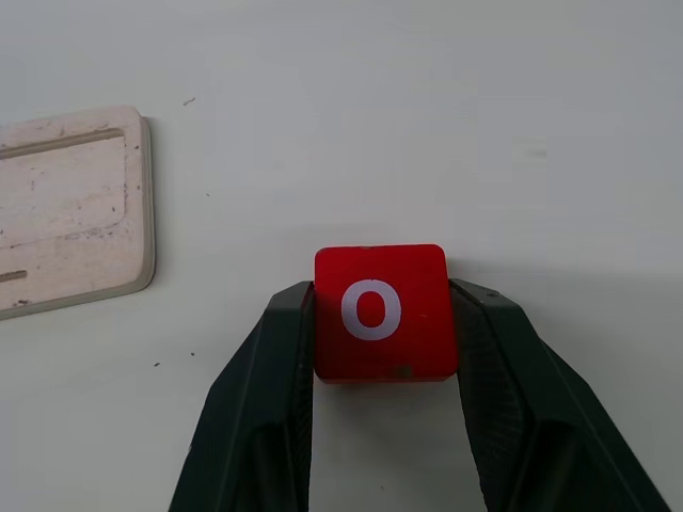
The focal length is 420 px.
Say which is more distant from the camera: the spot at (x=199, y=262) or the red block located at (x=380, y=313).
spot at (x=199, y=262)

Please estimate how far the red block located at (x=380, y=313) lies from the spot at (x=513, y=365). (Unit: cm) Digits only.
3.2

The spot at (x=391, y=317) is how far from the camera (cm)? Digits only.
9.0

